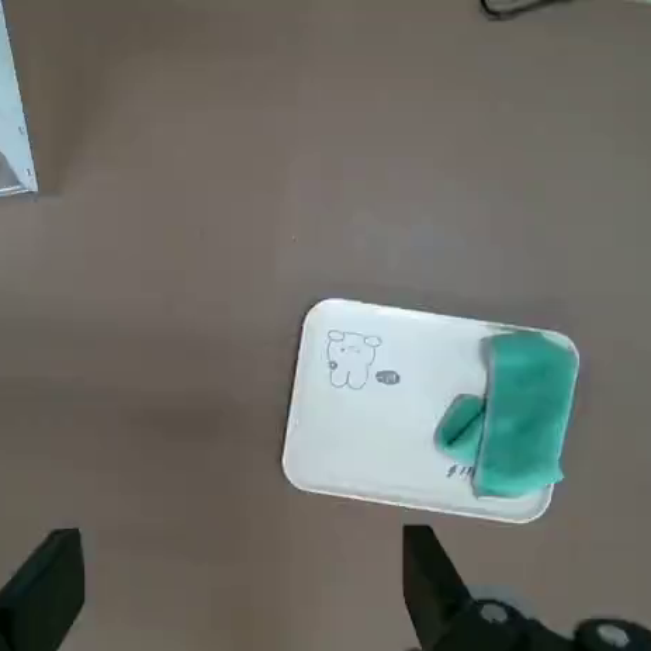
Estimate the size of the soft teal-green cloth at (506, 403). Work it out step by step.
Physical span: about 18.2 cm
Edges: (493, 496), (517, 332)
Span in pixels = sqrt((517 - 493)^2 + (496 - 332)^2) = 166 px
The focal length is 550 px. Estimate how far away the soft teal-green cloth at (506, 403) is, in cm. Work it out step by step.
Depth = focal length * physical span / span in pixels = 550 * 18.2 / 166 = 60.3 cm
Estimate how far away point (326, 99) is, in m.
0.588
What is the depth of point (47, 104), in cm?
59.7
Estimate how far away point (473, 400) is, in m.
0.609
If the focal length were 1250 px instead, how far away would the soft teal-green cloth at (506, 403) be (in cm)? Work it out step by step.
Depth = focal length * physical span / span in pixels = 1250 * 18.2 / 166 = 137.0 cm
